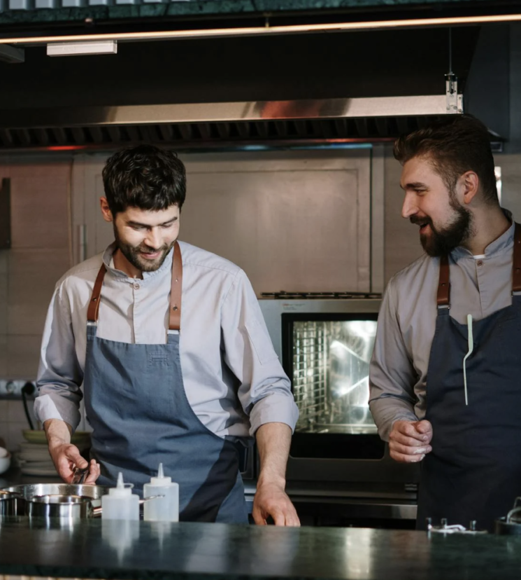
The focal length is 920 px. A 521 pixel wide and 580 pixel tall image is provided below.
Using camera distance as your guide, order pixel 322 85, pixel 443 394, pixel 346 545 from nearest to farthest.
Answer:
pixel 346 545 → pixel 443 394 → pixel 322 85

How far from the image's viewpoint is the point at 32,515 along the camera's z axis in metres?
1.78

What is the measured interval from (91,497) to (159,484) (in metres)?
0.20

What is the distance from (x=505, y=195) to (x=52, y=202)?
2.00 meters

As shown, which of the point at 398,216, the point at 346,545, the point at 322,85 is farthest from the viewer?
the point at 398,216

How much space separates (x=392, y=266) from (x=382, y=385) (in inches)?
55.4

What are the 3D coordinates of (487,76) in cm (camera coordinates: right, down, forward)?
(94, -88, 380)

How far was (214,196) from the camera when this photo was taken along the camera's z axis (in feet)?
13.4

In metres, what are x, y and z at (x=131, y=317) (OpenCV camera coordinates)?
(-0.34, 0.07, 2.46)

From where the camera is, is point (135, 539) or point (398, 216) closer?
point (135, 539)

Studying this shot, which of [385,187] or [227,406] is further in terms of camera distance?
[385,187]

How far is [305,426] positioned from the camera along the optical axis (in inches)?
136

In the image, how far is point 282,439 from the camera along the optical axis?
2226 millimetres

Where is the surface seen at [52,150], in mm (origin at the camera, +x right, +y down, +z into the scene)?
(-940, -628, 4190)

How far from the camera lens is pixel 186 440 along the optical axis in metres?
2.36

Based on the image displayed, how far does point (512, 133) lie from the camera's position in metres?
3.87

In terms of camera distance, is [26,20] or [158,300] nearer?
[26,20]

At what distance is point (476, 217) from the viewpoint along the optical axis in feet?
8.10

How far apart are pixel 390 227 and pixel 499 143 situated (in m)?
0.57

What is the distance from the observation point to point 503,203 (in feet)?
12.7

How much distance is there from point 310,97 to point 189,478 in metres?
1.42

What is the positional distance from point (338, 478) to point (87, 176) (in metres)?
1.78

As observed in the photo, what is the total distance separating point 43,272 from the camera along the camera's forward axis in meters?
4.22
